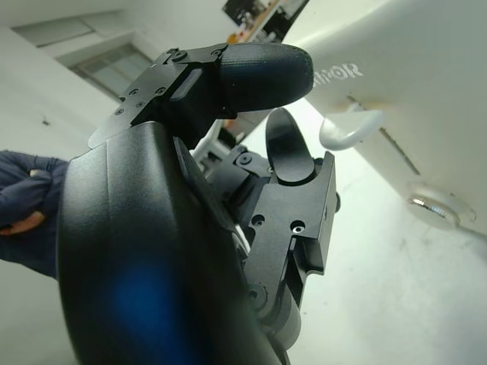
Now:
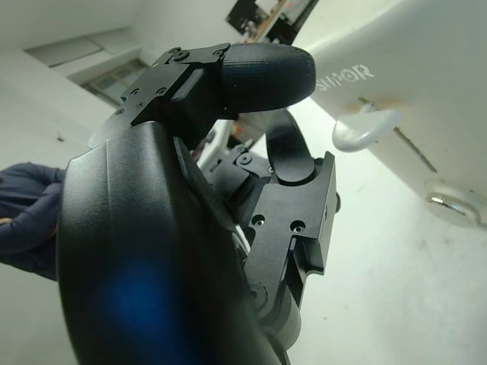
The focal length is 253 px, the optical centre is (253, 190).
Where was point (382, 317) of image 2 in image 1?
[360, 314]
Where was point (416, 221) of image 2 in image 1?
[398, 222]
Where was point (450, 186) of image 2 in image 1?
[432, 189]
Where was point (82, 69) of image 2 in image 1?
[71, 51]
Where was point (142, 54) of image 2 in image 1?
[135, 39]
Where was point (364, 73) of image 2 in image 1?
[353, 71]
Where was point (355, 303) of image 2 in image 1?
[335, 299]
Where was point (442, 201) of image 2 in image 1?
[423, 203]
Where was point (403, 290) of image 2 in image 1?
[382, 288]
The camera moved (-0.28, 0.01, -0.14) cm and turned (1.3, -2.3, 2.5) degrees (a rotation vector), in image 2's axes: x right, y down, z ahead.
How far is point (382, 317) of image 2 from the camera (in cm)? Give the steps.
Match in image 1: (360, 314)
Lens distortion: small
Corrected for the turn = (360, 314) rotated by (-1.3, 2.3, -2.5) degrees = (379, 318)
Parallax in x = 379 - 382 = -3 px, too small to triangulate
Estimated depth ≈ 20.3 cm
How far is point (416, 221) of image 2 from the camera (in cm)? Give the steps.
Match in image 1: (398, 222)
Lens distortion: small
Corrected for the turn = (398, 222) rotated by (-1.3, 2.3, -2.5) degrees = (414, 222)
Parallax in x = 414 - 416 = -2 px, too small to triangulate
Estimated depth ≈ 22.0 cm
